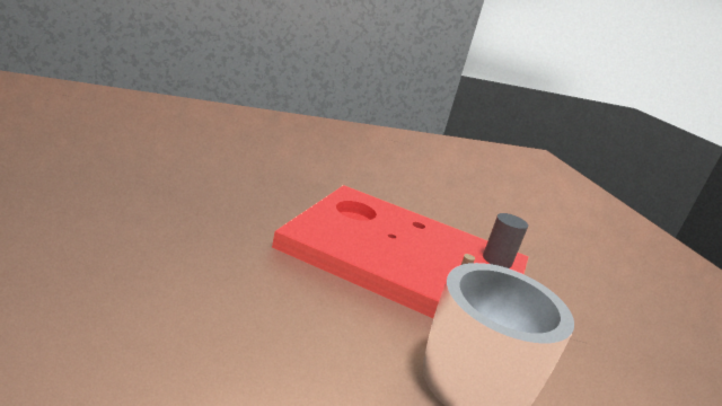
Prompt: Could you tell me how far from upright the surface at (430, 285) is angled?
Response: 90°

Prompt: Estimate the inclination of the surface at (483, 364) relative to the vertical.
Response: 2°

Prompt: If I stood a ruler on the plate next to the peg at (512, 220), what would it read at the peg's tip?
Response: 25mm

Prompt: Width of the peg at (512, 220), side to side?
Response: 17mm

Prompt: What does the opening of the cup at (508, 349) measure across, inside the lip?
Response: 38mm

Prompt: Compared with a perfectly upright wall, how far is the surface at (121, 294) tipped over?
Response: 90°

